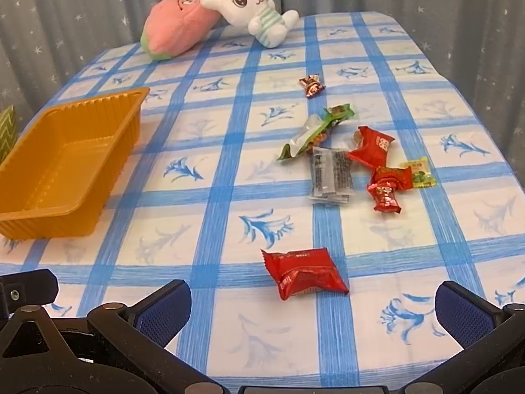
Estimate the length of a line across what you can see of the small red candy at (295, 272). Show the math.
True span: about 5.4 cm
Opposite edges: (270, 275), (335, 268)
Apparent span = sqrt((335 - 270)^2 + (275 - 268)^2) = 65 px
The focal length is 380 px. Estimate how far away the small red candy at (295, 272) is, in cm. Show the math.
Depth = focal length * true span / apparent span = 380 * 5.4 / 65 = 31.6 cm
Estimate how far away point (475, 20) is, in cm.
97.9
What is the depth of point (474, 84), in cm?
117.2
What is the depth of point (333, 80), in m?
0.601
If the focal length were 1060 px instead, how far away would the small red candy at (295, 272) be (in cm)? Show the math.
Depth = focal length * true span / apparent span = 1060 * 5.4 / 65 = 88.1 cm
